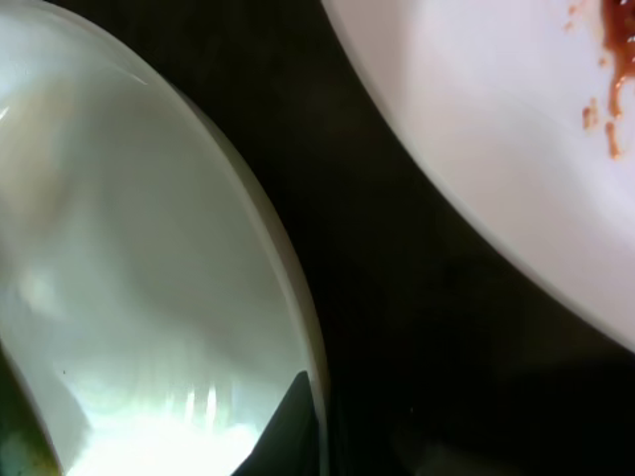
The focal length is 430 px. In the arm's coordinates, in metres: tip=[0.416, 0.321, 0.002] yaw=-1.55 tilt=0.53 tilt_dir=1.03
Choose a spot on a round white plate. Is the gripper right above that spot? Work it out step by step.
Round white plate: at (623, 230)
Spot straight below the gripper: (331, 385)
Error right in the picture ≈ 0.051 m
Error up in the picture ≈ 0.040 m
Picture right, in the arm's axes = (cos(yaw), sin(yaw)) = (cos(-1.55), sin(-1.55)) = (0.021, -1.000)
Picture up, in the arm's axes = (-sin(yaw), cos(yaw)) = (1.000, 0.021)
Move = error right × picture right + error up × picture up = 0.051 × (0.021, -1.000) + 0.040 × (1.000, 0.021) = (0.041, -0.050) m
New position = tip + move = (0.416, 0.321) + (0.041, -0.050) = (0.457, 0.271) m
Distance to move = √(0.041² + (-0.050)²) = 0.065 m
Lined up (within 0.02 m)? 0.065 ≥ 0.02, so no
